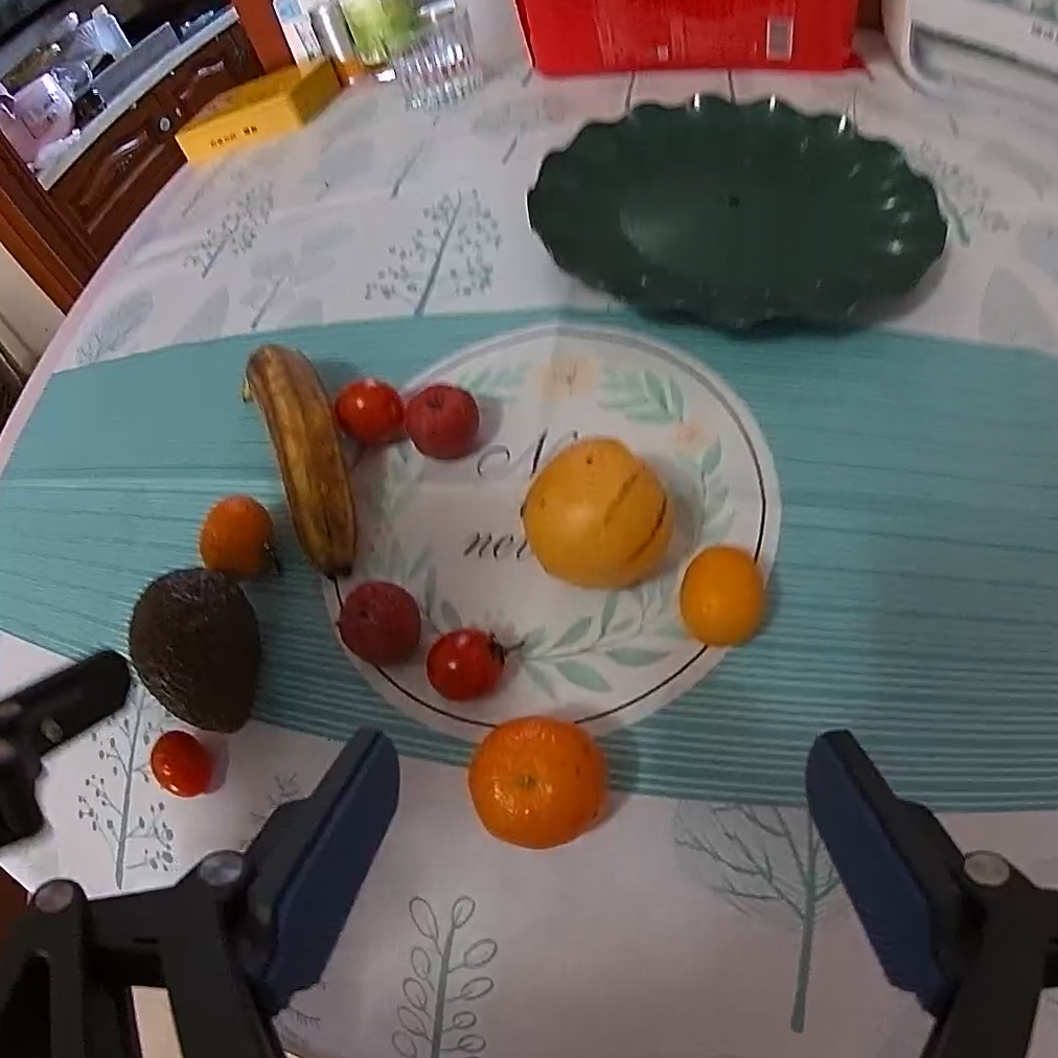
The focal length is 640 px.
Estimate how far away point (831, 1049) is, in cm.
17.0
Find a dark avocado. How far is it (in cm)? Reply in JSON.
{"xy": [199, 646], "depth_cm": 21.2}
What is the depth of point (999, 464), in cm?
25.0
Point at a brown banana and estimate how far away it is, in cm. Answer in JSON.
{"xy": [308, 463], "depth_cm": 25.1}
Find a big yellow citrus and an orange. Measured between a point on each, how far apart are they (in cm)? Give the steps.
Big yellow citrus: pixel (598, 513), depth ~ 21.0 cm
Orange: pixel (538, 780), depth ~ 19.2 cm
Difference in the image plane ~ 8.6 cm
Depth difference = 21.0 - 19.2 = 1.8 cm
Distance = sqrt(difference in the image plane**2 + depth difference**2) = sqrt(8.6**2 + 1.8**2) = 8.8 cm
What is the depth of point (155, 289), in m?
0.410
